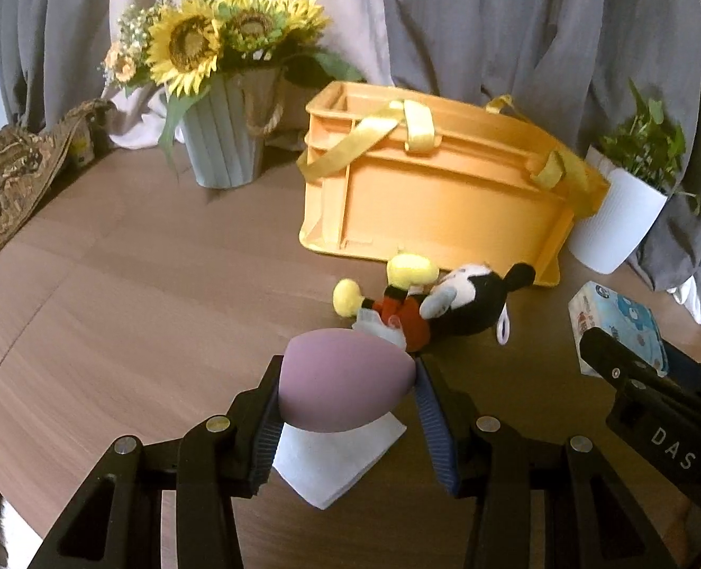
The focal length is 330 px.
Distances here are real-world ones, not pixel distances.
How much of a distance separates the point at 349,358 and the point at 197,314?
199 mm

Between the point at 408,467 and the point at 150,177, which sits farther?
the point at 150,177

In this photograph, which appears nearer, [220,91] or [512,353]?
[512,353]

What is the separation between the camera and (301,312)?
0.878 feet

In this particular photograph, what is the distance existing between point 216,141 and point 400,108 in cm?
24.2

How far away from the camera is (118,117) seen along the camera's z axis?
1.542 feet

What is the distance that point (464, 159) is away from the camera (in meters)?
0.239

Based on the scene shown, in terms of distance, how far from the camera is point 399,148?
0.239 m

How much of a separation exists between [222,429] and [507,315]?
0.285 meters

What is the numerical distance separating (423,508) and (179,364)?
19.8 cm

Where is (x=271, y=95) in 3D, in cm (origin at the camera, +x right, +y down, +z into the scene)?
(-9.8, -23.2, 34.2)

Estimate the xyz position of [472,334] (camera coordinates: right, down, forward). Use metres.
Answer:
(0.096, 0.039, 0.241)

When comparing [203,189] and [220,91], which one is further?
[203,189]

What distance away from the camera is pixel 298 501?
0.527 ft

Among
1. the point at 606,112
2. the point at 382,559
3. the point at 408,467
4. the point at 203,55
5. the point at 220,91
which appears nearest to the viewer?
the point at 382,559

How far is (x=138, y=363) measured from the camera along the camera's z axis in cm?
21.0

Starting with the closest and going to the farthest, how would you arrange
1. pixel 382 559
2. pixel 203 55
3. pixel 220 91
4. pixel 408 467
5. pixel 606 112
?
1. pixel 382 559
2. pixel 408 467
3. pixel 203 55
4. pixel 220 91
5. pixel 606 112

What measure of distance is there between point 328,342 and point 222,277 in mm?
216

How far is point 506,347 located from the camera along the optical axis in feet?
0.854

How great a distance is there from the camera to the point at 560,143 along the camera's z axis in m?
0.308

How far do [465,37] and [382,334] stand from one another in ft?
1.381

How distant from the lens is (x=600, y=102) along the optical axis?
14.10 inches

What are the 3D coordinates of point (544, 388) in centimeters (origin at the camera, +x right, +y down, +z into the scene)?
(16.5, 8.9, 23.1)
